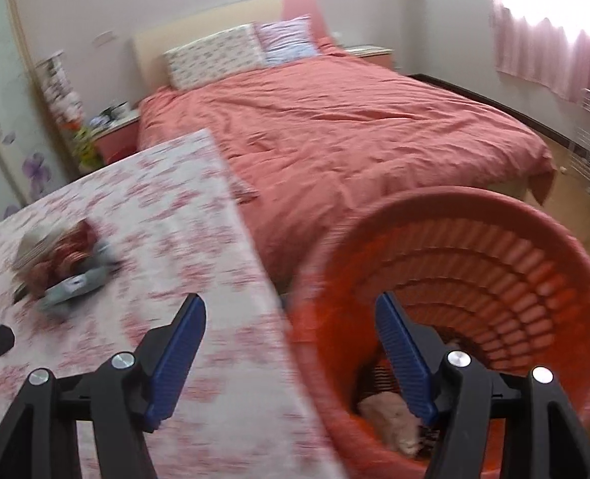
Has the surface at 82,327 got more than 400 millimetres of space between it and the camera? Answer yes or no.
Answer:
No
So how far is the surface at 437,144 from the surface at 394,114? Roughly is fine.
Answer:
307 millimetres
Please tell me whether the surface at 429,300 or the surface at 364,221 is farther from the camera.
Answer:
The surface at 429,300
Depth to the surface at 447,57, please. Roughly is fine.
Answer:
2281 millimetres
Quick one: depth of the surface at 188,447? Roughly is fine.
Answer:
145 millimetres
Checking: how far is the surface at 394,114 from my camera right now? Roughly is fine.
Answer:
1042 millimetres
How much distance separates the camera from the surface at 437,144? Roughly is fine.
Answer:
806 millimetres
